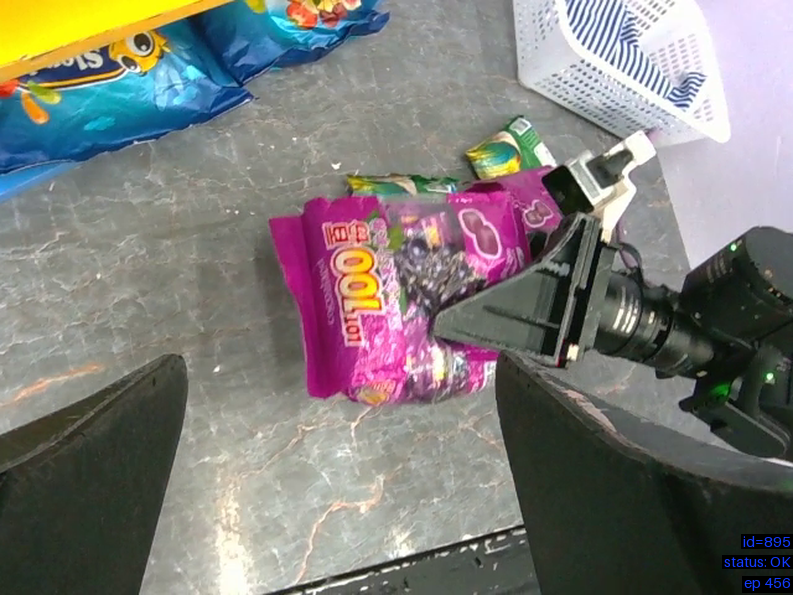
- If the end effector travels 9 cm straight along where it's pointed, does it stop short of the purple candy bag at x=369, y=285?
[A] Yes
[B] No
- [A]
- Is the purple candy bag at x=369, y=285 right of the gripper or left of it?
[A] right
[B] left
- [A]
